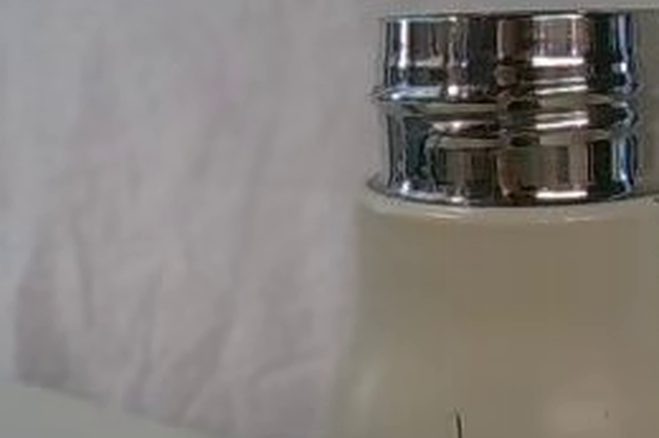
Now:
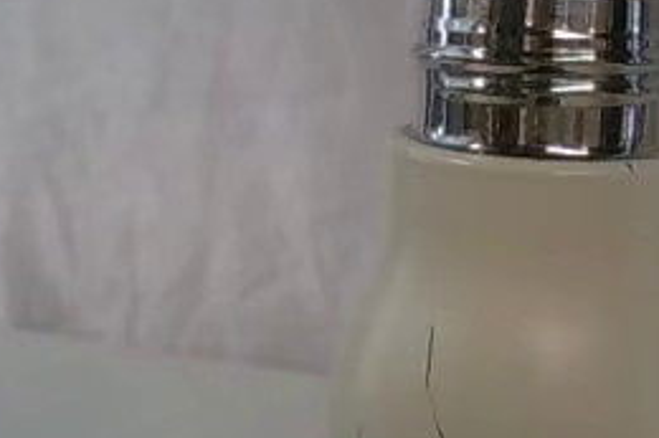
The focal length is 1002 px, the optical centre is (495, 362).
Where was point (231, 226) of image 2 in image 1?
[257, 303]
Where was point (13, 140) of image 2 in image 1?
[46, 189]
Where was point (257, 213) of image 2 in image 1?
[284, 294]
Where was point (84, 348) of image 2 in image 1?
[91, 411]
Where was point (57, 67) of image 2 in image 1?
[100, 123]
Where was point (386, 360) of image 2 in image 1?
moved
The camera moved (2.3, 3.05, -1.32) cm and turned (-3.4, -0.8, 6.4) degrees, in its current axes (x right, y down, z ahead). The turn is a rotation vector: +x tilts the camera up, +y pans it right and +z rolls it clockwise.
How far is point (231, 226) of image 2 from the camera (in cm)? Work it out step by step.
In image 1: (257, 303)
Lens distortion: small
With the camera's turn undone = (257, 303) rotated by (3.4, 0.8, -6.4) degrees = (262, 270)
Shift in y = 270 - 226 = 44 px
Pixels from centre = 270 - 362 = -92 px
Depth = (focal length * move down - pixels from centre * move ahead) / shift = (1002 * 3.05 - (-92) * (-1.32)) / 44 = (3056.1 - 121.44) / 44 = 2934.66 / 44 = 66.7 cm
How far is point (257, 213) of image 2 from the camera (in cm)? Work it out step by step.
In image 1: (284, 294)
Lens distortion: small
With the camera's turn undone = (284, 294) rotated by (3.4, 0.8, -6.4) degrees = (288, 258)
Shift in y = 258 - 213 = 45 px
Pixels from centre = 258 - 362 = -104 px
Depth = (focal length * move down - pixels from centre * move ahead) / shift = (1002 * 3.05 - (-104) * (-1.32)) / 45 = (3056.1 - 137.28) / 45 = 2918.82 / 45 = 64.9 cm
